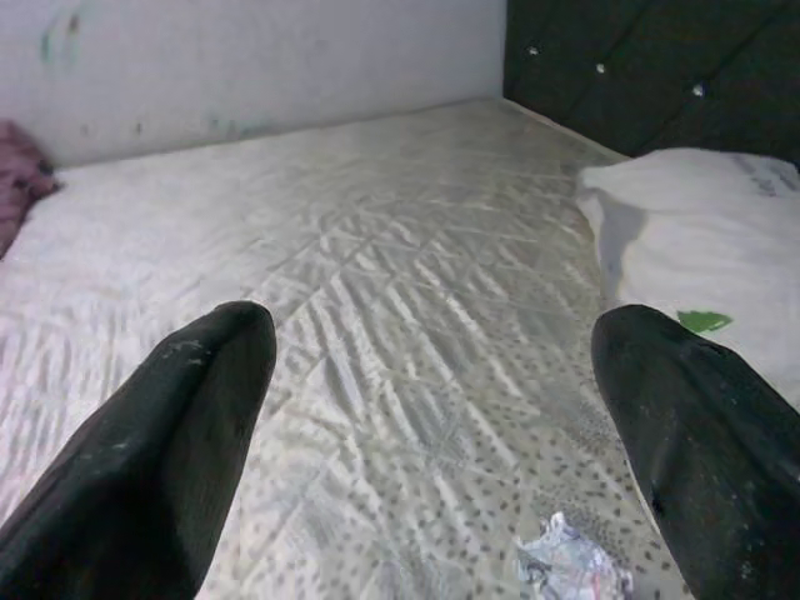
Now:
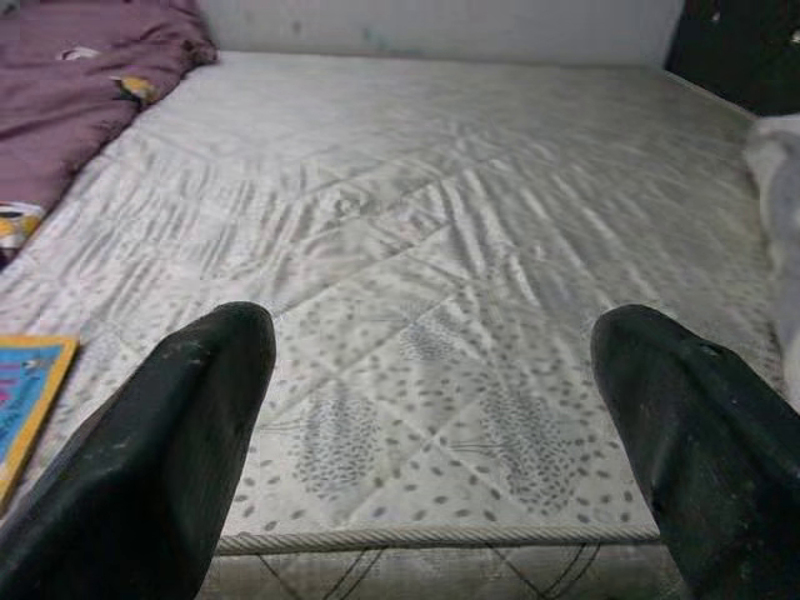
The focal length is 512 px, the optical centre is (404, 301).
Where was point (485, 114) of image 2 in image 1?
[344, 195]
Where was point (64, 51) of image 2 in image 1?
out of view
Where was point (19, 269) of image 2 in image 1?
out of view
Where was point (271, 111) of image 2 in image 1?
[127, 246]
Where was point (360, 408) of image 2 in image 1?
out of view
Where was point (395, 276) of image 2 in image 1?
[279, 443]
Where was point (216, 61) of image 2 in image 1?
[57, 188]
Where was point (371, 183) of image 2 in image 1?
hidden
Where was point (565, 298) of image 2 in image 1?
[440, 421]
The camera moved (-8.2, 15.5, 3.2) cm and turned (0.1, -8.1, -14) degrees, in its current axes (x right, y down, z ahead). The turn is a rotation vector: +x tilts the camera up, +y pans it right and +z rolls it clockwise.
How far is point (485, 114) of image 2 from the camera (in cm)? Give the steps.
Match in image 1: (344, 195)
Lens distortion: small
Without the rotation = (344, 195) rotated by (-0.1, 8.1, 14) degrees = (443, 194)
Parallax in y = 194 - 114 = 80 px
Pixels from centre = 194 - 301 = -107 px
Depth = (focal length * move down - pixels from centre * move ahead) / parallax = (512 * 15.5 - (-107) * 3.2) / 80 = (7936 - (-342.4)) / 80 = 8278.4 / 80 = 103.5 cm
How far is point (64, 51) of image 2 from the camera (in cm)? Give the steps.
Match in image 1: out of view, so can't triangulate
Estimated depth ~ 104.8 cm
